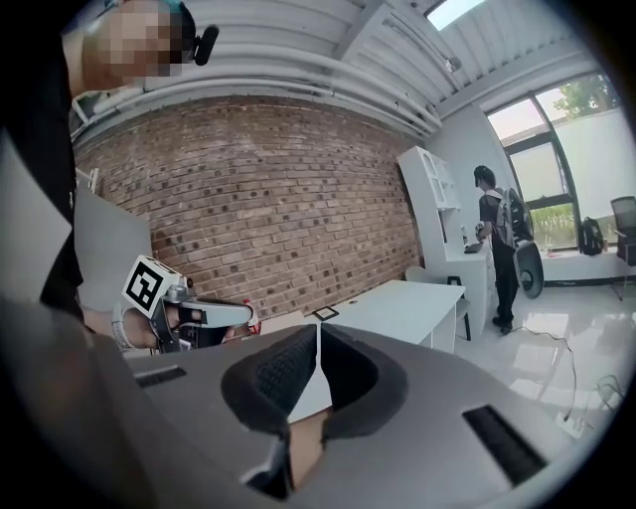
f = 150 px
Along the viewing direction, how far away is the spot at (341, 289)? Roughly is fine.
It's roughly 107 centimetres from the lens.
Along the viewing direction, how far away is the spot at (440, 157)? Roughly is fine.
It's roughly 176 centimetres from the lens.
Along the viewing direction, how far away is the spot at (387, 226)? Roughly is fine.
It's roughly 129 centimetres from the lens.
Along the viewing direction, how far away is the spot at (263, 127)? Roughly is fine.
It's roughly 88 centimetres from the lens.
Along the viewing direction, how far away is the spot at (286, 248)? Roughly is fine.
It's roughly 93 centimetres from the lens.
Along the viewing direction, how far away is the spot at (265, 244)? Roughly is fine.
It's roughly 88 centimetres from the lens.
